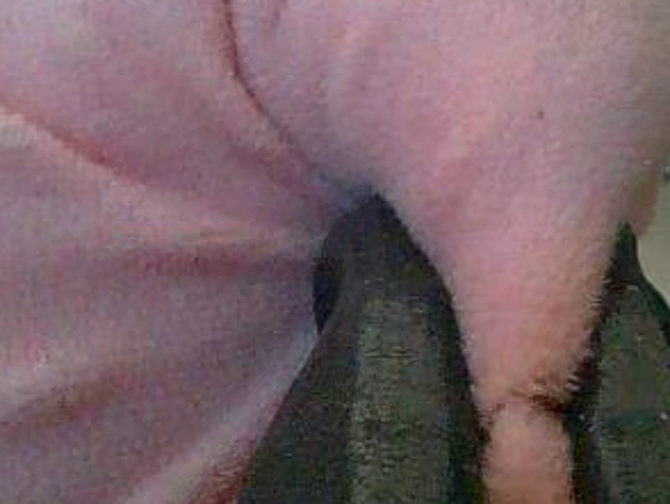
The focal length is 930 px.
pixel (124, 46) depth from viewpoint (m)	0.104
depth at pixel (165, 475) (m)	0.096
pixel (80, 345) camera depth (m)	0.097
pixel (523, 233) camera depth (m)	0.071
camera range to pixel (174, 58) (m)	0.103
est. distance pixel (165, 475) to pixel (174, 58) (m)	0.045
